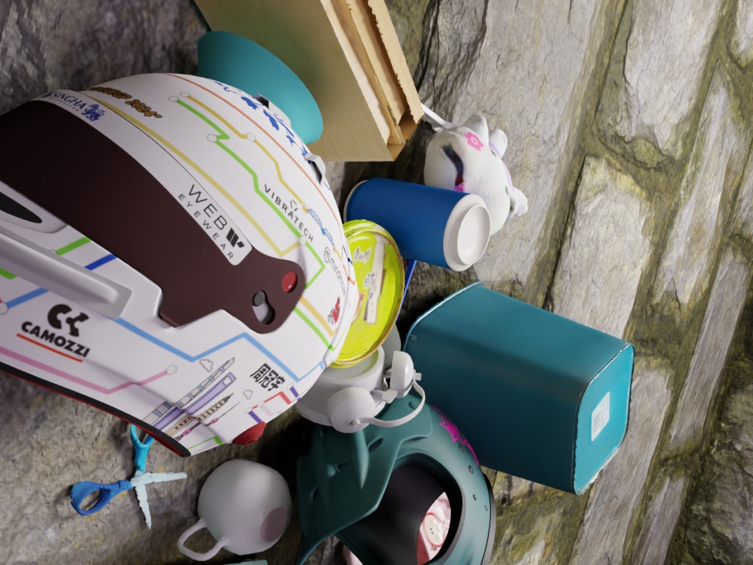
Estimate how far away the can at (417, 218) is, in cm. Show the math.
Edges: (345, 208), (489, 238)
True size ≈ 15.6 cm
Apparent size = √((489 - 345)² + (238 - 208)²) = 147 px
Focal length ≈ 720 px
Depth = focal length × true size / apparent size = 720 × 15.6 / 147 = 76.4 cm
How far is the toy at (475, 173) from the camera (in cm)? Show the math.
Edges: (431, 138), (527, 211)
True size ≈ 14.2 cm
Apparent size = √((527 - 431)² + (211 - 138)²) = 121 px
Depth = focal length × true size / apparent size = 720 × 14.2 / 121 = 84.5 cm
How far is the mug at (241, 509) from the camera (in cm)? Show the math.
Edges: (182, 533), (284, 532)
True size ≈ 10.2 cm
Apparent size = √((284 - 182)² + (533 - 532)²) = 102 px
Depth = focal length × true size / apparent size = 720 × 10.2 / 102 = 72.0 cm
